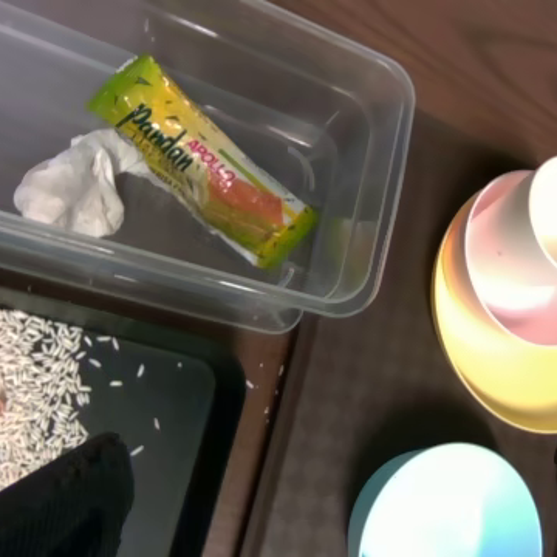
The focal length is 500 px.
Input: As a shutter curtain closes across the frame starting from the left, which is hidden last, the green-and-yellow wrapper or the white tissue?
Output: the green-and-yellow wrapper
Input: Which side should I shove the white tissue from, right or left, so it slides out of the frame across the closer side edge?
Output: right
